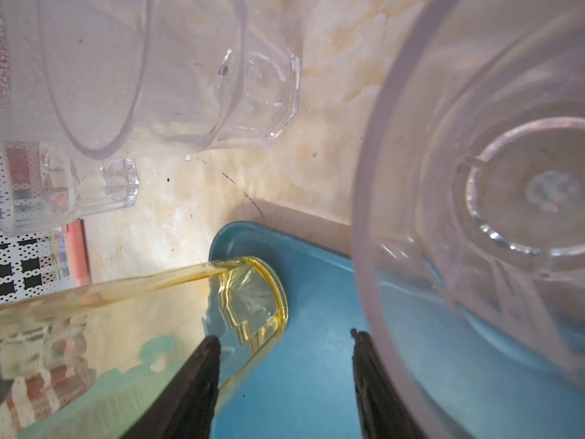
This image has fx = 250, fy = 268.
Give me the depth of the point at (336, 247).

13.9 centimetres from the camera.

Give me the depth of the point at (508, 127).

9.6 centimetres from the camera.

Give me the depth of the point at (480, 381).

10.9 centimetres from the camera.

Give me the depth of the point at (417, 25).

10.6 centimetres from the camera.

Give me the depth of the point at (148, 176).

23.1 centimetres from the camera.

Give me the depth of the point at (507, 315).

10.2 centimetres from the camera.

